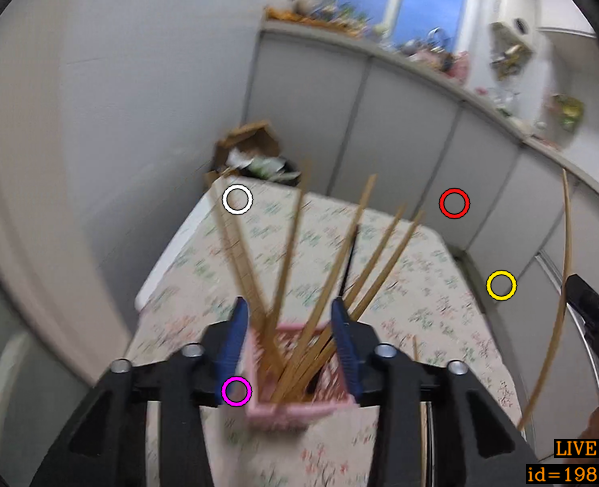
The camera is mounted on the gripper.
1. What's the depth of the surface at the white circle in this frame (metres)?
Roughly 0.483 meters from the viewpoint.
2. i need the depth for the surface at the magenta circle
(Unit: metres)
The depth is 0.221 meters.
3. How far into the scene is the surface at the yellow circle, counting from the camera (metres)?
About 0.805 meters from the camera.
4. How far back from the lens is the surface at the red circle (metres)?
Close to 0.963 meters.
